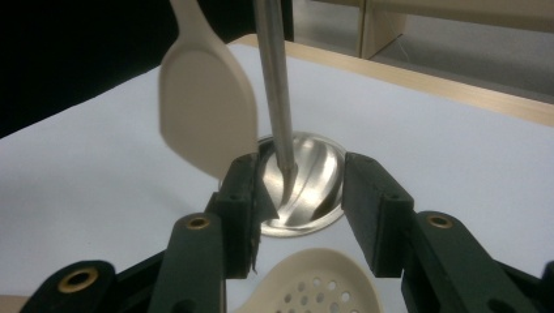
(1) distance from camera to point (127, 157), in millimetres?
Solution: 364 mm, roughly.
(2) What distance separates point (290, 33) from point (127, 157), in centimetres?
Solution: I get 135.0 cm.
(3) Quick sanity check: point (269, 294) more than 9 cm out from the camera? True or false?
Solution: true
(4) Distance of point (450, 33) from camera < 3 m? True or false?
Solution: true
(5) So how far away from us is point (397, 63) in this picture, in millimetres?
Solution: Roughly 1769 mm from the viewpoint.
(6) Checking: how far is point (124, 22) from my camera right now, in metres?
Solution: 0.848 m from the camera.
